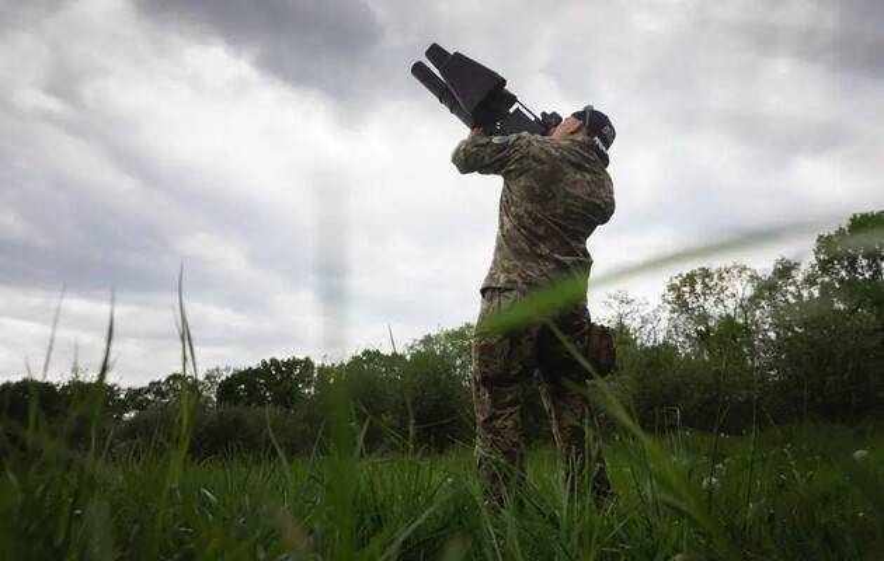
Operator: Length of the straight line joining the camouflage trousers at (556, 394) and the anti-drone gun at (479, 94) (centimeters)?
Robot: 150.2 cm
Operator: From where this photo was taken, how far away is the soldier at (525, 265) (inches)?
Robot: 153.0 in
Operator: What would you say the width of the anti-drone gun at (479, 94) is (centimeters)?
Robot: 28.8 cm
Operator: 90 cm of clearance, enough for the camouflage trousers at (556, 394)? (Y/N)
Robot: Y
